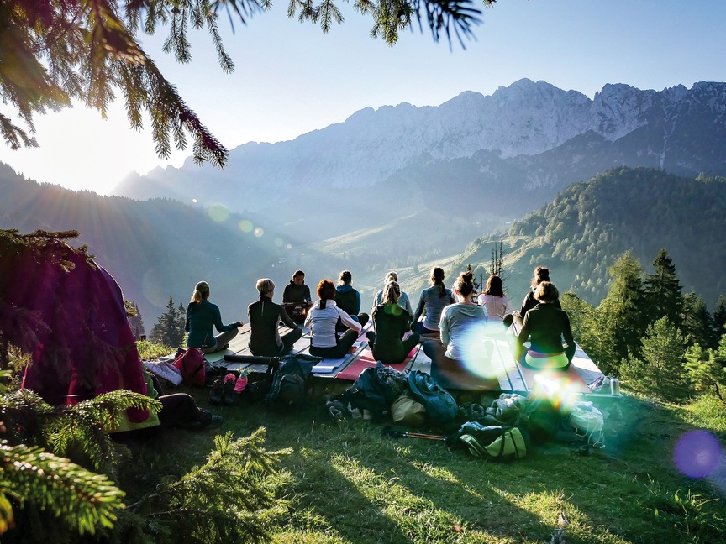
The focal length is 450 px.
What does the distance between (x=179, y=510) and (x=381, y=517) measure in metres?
2.49

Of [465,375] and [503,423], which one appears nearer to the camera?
[503,423]

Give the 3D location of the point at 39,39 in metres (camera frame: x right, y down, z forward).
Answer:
(-1.74, -1.25, 2.24)

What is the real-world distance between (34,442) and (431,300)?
28.1 feet

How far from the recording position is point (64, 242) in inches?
86.4

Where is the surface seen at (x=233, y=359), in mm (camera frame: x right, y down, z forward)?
(-2511, 1696, 8383)

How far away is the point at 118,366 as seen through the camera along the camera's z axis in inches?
89.6

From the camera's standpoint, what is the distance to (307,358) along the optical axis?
785 centimetres

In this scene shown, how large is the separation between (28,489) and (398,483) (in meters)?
4.74

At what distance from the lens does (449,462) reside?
539 cm

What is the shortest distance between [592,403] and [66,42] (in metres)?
7.30

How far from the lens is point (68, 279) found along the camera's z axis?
212 centimetres

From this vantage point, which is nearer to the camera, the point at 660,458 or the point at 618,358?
the point at 660,458

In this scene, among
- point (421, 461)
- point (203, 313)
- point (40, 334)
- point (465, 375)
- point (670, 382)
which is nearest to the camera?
point (40, 334)

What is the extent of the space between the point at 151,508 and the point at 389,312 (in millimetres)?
5839

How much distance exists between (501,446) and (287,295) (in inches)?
289

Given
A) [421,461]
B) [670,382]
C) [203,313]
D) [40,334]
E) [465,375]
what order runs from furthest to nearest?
[670,382] → [203,313] → [465,375] → [421,461] → [40,334]

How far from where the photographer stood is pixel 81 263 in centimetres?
230

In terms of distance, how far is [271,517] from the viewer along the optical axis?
2.56m

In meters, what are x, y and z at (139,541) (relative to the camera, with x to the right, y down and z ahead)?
(-0.90, 1.09, 1.72)

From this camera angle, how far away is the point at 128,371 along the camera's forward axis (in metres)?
3.24

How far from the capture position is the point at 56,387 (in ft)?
9.77

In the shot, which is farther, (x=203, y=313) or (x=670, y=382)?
(x=670, y=382)
